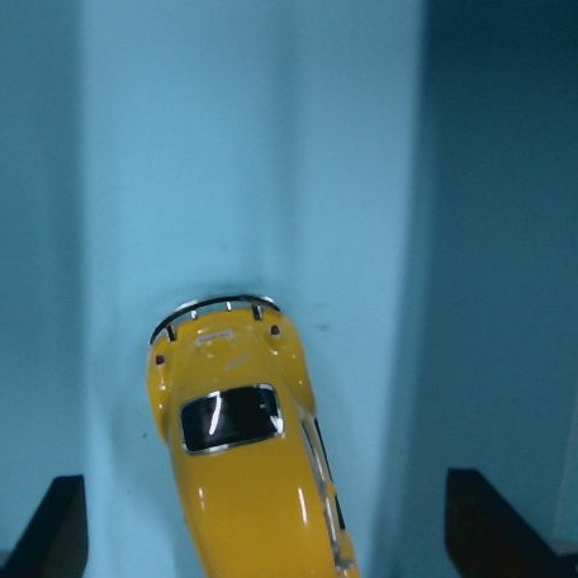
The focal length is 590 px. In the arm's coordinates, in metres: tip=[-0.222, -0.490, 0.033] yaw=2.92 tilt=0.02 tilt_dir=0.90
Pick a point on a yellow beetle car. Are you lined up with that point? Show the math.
Yellow beetle car: pixel (233, 406)
Going straight down, the gripper lands at: (261, 486)
Gap right in the image: about -0.006 m
Gap up in the image: about 0.023 m
Image right, in the arm's axes = (cos(yaw), sin(yaw)) = (cos(2.92), sin(2.92)) = (-0.976, 0.220)
Image up, in the arm's axes = (-sin(yaw), cos(yaw)) = (-0.220, -0.976)
Move = gap right * image right + gap up * image up = -0.006 * (-0.976, 0.220) + 0.023 * (-0.220, -0.976) = (0.001, -0.024) m
Goal = tip + move = (-0.222, -0.490) + (0.001, -0.024) = (-0.221, -0.514) m
Length of the move = sqrt(0.001^2 + (-0.024)^2) = 0.024 m
Lined up (within 0.02 m)? 0.024 >= 0.02, so no
